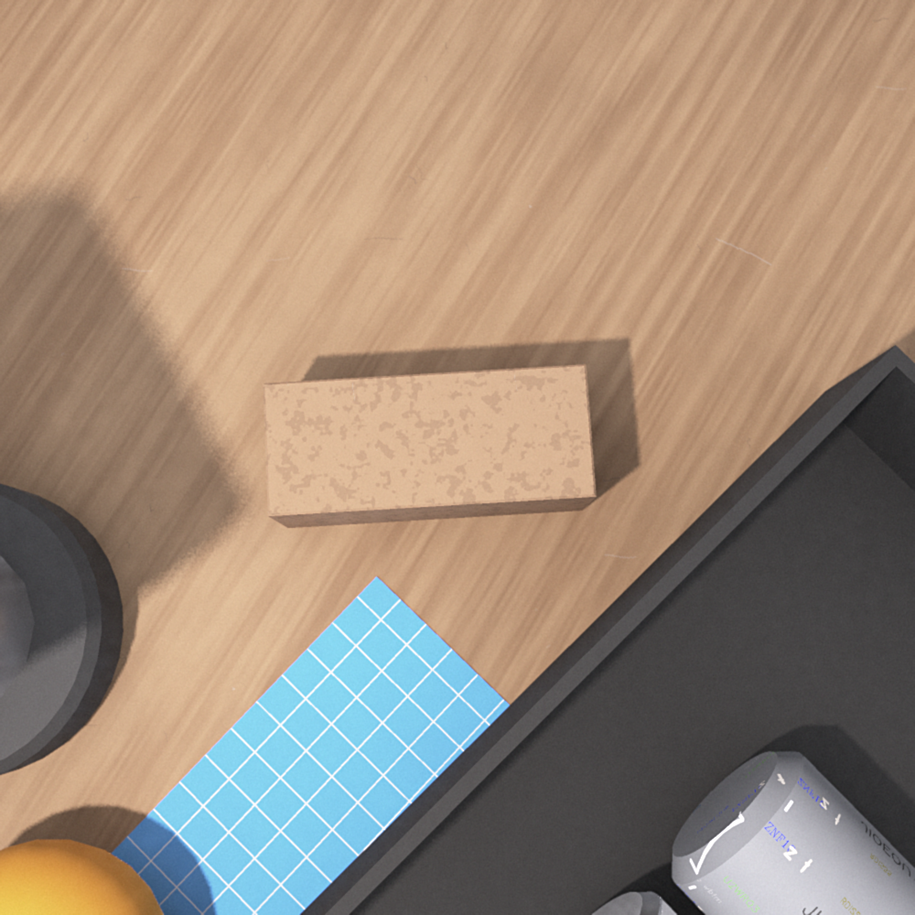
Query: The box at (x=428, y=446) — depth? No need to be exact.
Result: 41cm
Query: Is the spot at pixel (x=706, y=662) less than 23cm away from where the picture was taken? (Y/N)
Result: N
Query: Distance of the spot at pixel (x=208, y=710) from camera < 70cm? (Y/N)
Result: Y
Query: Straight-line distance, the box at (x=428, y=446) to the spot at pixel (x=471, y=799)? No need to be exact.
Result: 13cm
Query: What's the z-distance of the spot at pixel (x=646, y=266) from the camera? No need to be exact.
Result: 47cm
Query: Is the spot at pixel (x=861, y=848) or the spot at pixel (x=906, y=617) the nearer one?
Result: the spot at pixel (x=861, y=848)
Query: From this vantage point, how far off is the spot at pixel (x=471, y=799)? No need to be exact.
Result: 43cm
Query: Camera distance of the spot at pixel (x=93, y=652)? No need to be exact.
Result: 41cm
